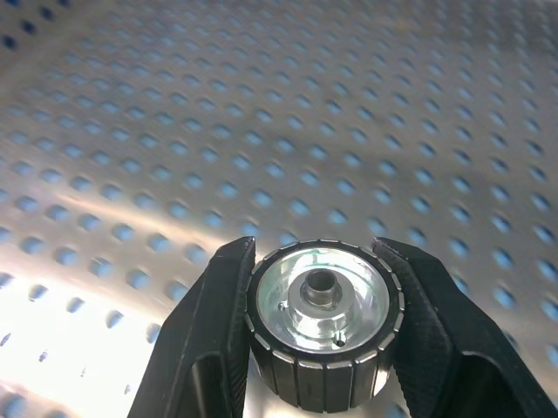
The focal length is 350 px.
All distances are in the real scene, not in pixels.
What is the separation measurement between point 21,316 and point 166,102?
0.394 ft

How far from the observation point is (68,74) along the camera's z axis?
199mm

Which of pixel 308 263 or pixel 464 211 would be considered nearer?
pixel 308 263

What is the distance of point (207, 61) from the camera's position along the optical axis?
20.6 centimetres

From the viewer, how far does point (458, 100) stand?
0.609 feet

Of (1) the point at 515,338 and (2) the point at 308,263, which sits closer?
(2) the point at 308,263

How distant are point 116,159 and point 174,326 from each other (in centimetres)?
12.4

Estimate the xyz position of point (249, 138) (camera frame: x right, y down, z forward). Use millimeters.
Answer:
(-12, -35, 172)

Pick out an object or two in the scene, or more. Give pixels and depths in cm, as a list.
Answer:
- round ridged roller (320, 323): 7.3 cm

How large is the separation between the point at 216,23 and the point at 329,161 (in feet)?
0.448

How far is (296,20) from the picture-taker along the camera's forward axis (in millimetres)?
231

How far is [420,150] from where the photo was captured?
0.166 m

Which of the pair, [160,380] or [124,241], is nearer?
[160,380]

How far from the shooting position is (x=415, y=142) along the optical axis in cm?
16.9

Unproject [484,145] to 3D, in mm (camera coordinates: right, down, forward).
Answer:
(103, -31, 168)

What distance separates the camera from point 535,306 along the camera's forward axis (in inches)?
4.93

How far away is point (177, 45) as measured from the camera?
8.47 inches

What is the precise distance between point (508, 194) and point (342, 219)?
3.01 inches
